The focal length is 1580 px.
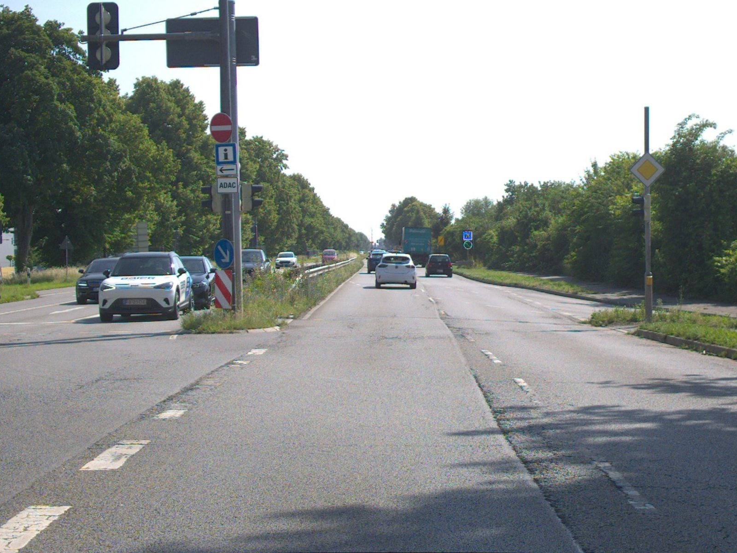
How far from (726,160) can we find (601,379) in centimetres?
4192

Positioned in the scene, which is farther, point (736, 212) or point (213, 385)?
point (736, 212)

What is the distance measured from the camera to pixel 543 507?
9120mm

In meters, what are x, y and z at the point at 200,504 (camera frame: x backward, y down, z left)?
(-9.30, 1.33, 0.99)

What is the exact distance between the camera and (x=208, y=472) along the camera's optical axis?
10671 millimetres

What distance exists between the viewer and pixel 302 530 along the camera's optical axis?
27.3 feet

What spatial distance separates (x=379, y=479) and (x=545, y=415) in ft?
13.2

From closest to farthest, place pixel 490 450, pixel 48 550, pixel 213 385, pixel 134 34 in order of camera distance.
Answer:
pixel 48 550 → pixel 490 450 → pixel 213 385 → pixel 134 34

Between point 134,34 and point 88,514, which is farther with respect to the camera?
point 134,34

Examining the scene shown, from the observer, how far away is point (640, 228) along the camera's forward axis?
69.0 meters

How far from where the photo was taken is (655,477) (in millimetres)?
10176

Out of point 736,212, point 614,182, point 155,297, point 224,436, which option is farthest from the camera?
point 614,182

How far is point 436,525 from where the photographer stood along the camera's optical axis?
27.9 ft

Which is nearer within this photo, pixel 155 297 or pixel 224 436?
pixel 224 436

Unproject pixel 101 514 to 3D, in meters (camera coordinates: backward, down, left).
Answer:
(-8.98, 1.34, 1.52)

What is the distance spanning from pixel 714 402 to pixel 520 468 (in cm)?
500

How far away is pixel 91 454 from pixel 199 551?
398 centimetres

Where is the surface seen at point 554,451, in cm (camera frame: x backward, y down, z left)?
(-1155, 128, -136)

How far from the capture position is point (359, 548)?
7924 mm

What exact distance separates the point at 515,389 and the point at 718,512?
302 inches

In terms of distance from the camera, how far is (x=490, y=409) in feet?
47.9

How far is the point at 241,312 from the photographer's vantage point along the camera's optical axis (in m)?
30.8

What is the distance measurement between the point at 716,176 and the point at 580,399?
143 ft
